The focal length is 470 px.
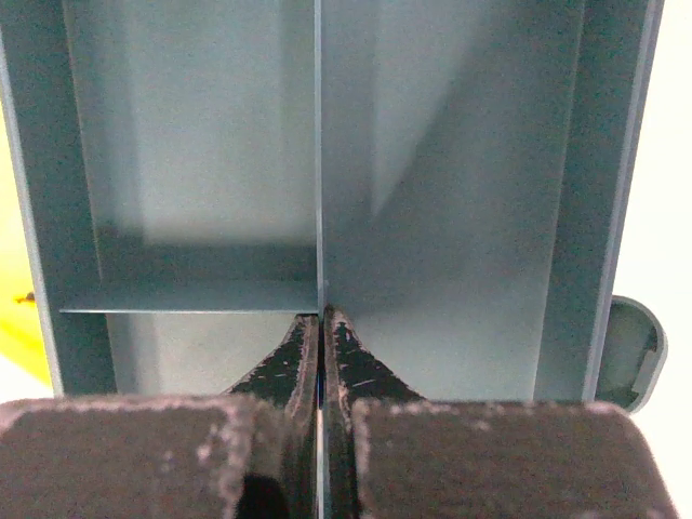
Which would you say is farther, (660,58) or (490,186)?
(660,58)

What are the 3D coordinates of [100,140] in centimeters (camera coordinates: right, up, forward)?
(-7.8, 3.8, 14.2)

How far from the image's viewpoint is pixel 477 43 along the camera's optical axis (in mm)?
138

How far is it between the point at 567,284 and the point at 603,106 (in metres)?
0.053

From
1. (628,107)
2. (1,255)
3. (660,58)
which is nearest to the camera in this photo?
(628,107)

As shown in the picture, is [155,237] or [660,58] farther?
[660,58]

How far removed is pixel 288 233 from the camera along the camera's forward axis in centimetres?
15.1

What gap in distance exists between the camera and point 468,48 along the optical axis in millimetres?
138

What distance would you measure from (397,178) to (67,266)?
10.6 cm

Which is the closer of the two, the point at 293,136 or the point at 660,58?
the point at 293,136

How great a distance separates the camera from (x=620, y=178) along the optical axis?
0.414 feet

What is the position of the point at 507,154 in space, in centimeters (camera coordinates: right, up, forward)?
(5.0, 3.3, 14.6)

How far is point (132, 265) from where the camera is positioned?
0.501 feet

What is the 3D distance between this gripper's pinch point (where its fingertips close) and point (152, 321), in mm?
61

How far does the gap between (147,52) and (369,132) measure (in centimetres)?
7.1

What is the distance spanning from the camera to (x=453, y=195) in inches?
5.86

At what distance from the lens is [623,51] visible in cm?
12.3

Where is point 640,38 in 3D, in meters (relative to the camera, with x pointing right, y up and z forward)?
(0.073, 0.055, 0.118)

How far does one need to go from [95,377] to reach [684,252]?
0.337 meters

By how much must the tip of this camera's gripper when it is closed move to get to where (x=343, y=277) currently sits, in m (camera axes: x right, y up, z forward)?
(0.007, 0.012, 0.005)

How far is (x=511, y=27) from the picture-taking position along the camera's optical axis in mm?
137

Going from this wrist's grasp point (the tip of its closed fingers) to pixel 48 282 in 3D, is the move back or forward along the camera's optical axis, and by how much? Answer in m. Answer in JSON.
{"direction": "back", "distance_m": 0.018}

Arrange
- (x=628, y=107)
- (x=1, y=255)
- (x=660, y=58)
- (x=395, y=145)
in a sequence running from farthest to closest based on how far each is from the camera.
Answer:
(x=660, y=58) > (x=1, y=255) > (x=395, y=145) > (x=628, y=107)

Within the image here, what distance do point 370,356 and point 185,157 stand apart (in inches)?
3.48

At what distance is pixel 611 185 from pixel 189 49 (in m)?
0.126

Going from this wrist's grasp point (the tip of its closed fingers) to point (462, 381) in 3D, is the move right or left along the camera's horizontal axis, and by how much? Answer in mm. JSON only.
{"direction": "right", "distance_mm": 49}

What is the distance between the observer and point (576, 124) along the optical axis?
0.141 meters
